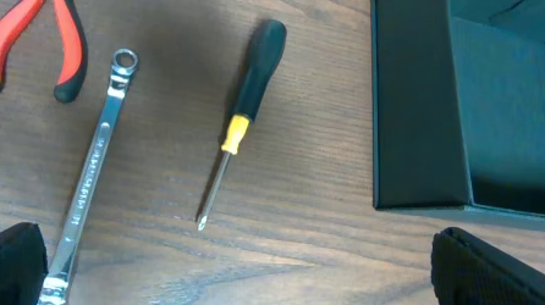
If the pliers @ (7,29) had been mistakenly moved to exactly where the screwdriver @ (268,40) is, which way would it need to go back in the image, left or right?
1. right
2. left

2

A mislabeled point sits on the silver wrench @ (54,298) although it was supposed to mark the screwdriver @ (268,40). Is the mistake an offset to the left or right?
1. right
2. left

2

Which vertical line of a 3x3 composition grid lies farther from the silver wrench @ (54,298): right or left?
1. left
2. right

2

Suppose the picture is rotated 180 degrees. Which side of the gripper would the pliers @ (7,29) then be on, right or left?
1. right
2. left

1

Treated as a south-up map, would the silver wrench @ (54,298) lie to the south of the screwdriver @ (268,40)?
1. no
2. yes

1

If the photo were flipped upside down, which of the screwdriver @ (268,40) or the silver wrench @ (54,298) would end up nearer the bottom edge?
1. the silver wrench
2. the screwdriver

2

